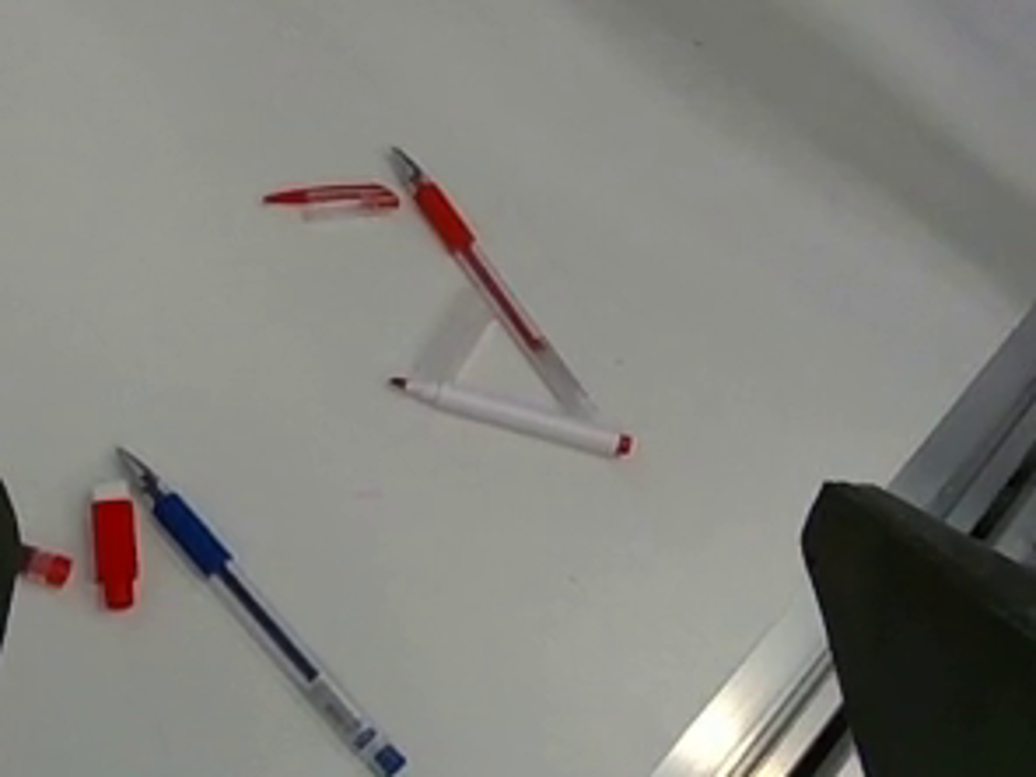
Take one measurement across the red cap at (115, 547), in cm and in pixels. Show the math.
Actual span ≈ 4.0 cm
Opposite edges: (115, 484), (115, 610)
Apparent span = 610 - 484 = 126 px
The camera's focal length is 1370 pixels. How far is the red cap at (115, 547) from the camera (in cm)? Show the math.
Depth = focal length · actual span / apparent span = 1370 · 4.0 / 126 = 43.5 cm
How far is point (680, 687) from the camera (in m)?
0.450
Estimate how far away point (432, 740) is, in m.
0.422
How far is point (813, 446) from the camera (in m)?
0.514
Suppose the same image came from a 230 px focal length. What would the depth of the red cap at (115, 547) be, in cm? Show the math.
Depth = focal length · actual span / apparent span = 230 · 4.0 / 126 = 7.3 cm
